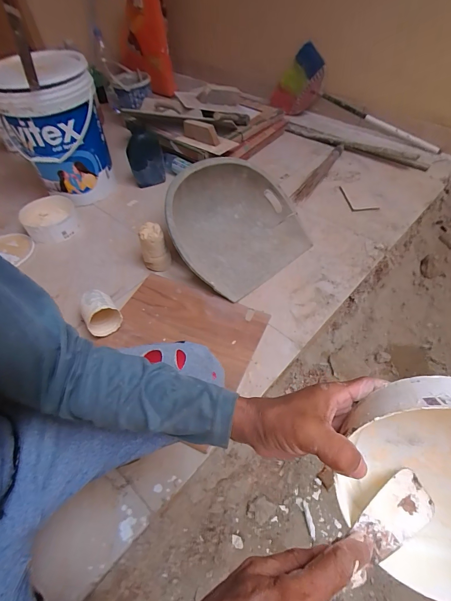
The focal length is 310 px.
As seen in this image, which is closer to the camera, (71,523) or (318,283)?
(71,523)

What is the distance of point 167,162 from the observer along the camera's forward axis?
4.371 feet

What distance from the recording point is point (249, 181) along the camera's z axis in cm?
107.2

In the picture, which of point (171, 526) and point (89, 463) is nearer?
point (89, 463)

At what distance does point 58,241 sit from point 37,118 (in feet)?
1.198

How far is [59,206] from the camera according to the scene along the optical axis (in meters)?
1.162

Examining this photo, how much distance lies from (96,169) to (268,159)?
27.28 inches

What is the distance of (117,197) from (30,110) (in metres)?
0.351

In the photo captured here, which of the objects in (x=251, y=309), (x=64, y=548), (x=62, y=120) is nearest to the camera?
(x=64, y=548)

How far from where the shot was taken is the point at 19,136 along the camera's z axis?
104.2 cm

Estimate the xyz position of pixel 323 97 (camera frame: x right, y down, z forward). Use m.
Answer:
(0.461, -0.954, 1.533)

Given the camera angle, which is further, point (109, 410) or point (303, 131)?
point (303, 131)

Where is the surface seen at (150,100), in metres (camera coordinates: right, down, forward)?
(-0.338, -0.884, 1.423)

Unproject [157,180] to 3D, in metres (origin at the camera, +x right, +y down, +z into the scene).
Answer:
(-0.280, -0.485, 1.282)

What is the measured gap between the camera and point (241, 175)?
106.4 cm

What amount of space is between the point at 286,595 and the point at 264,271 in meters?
0.818

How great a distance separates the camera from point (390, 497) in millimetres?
270

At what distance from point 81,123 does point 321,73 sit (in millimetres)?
1192

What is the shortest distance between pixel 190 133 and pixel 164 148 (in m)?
0.130

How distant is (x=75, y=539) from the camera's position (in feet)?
1.738

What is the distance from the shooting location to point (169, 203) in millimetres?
889

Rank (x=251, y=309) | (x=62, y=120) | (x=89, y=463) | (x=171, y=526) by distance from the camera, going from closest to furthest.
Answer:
(x=89, y=463) → (x=171, y=526) → (x=251, y=309) → (x=62, y=120)

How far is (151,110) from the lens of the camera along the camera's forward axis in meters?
1.371
